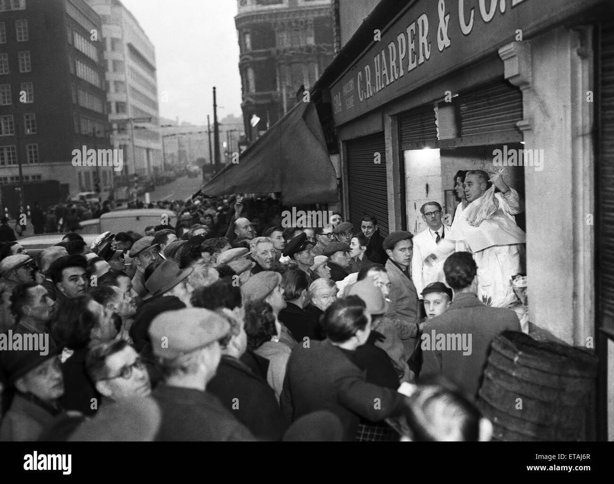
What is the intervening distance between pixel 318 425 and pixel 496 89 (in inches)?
161

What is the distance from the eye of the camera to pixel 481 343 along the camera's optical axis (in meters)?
4.05

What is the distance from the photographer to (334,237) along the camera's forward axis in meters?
8.62

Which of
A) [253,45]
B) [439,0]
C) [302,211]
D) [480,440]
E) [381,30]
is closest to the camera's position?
[480,440]

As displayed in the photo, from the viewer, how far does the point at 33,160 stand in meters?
65.4

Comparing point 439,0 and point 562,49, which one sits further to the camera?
point 439,0

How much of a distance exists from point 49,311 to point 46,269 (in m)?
2.46

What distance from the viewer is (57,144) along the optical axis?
2564 inches

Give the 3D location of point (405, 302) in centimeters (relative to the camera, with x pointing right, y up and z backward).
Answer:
(87, -53, -583)

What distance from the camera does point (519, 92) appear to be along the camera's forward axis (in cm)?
525

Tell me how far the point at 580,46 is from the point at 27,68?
223 feet

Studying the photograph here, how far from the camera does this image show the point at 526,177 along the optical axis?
4.90 m

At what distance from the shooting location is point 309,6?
211 feet

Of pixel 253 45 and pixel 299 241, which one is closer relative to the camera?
pixel 299 241

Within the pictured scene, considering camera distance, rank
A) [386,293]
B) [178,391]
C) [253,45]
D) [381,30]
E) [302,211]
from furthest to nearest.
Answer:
[253,45], [302,211], [381,30], [386,293], [178,391]

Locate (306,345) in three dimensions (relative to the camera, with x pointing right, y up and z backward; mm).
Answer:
(-4, -576, -3695)

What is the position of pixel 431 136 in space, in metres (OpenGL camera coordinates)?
(1.51, 1.28, -8.10)

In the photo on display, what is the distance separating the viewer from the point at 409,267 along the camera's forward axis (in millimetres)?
7781

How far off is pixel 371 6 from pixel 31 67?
59.7m

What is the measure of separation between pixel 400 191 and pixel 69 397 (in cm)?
690

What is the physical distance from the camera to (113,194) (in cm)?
5738

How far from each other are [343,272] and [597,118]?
328cm

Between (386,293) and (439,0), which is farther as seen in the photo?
(439,0)
